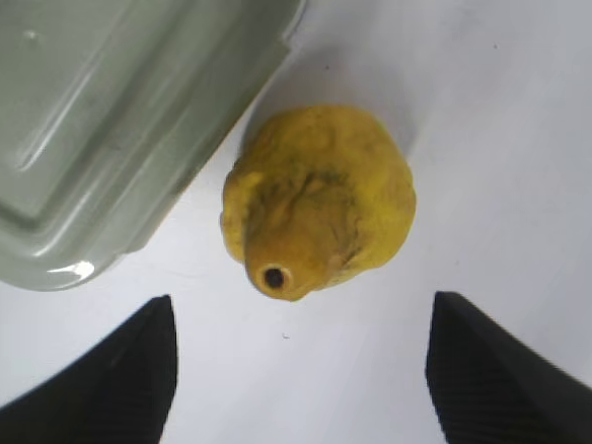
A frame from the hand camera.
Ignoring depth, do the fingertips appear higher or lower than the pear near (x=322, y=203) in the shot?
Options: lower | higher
lower
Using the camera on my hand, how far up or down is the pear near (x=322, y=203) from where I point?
Up by 18mm
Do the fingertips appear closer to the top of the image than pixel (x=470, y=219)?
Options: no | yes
no
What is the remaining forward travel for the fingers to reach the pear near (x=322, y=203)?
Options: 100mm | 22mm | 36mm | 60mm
36mm
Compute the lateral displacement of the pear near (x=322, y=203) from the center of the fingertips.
Right by 6mm
